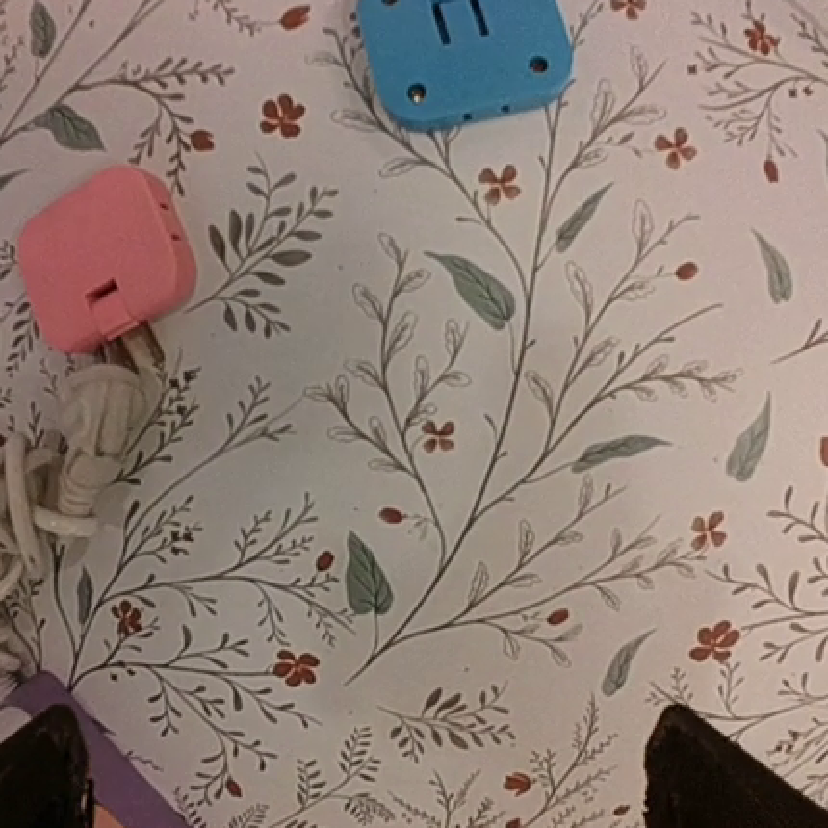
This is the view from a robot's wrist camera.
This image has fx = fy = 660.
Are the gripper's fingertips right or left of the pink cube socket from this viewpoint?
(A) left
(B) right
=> B
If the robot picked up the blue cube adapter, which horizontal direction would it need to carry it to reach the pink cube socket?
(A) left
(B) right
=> A
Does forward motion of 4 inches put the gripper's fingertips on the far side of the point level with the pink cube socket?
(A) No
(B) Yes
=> A
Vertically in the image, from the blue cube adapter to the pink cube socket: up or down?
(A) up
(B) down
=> B
